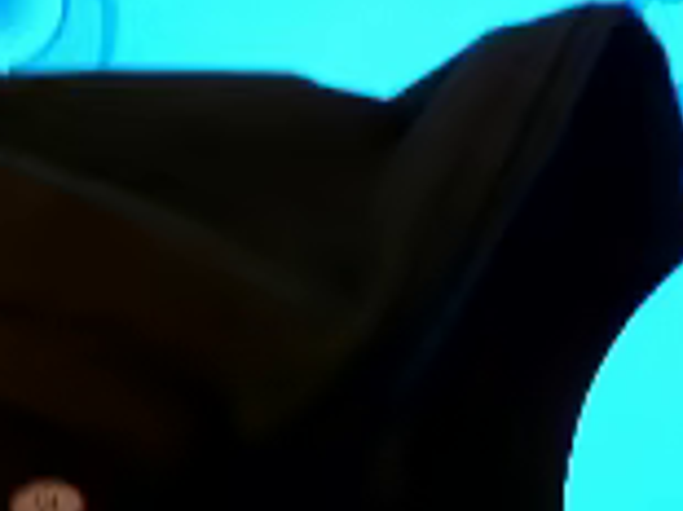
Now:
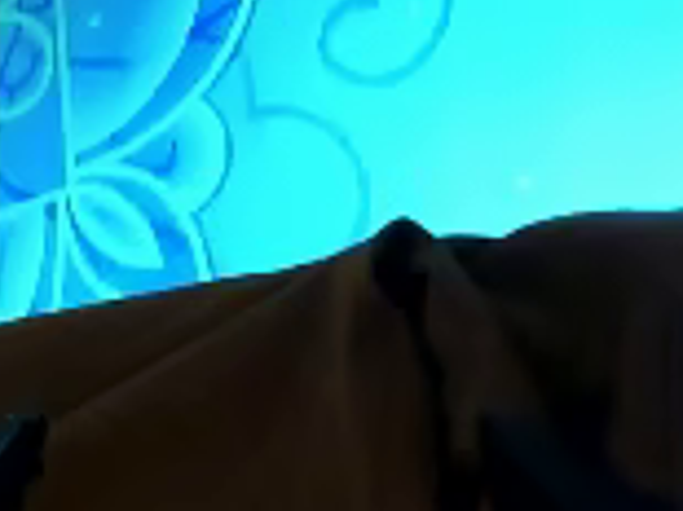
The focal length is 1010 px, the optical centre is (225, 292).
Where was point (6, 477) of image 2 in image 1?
on the gripper
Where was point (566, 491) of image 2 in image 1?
on the gripper
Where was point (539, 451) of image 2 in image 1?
on the gripper
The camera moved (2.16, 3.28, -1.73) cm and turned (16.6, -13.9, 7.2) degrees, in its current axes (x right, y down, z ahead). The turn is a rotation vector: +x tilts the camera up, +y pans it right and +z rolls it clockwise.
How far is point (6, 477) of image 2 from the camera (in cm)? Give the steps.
Match in image 1: it moves with the camera, so can't triangulate
Depth by eye ~ 15.0 cm
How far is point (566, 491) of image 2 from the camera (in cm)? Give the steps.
Match in image 1: it moves with the camera, so can't triangulate
Depth by eye ~ 13.1 cm
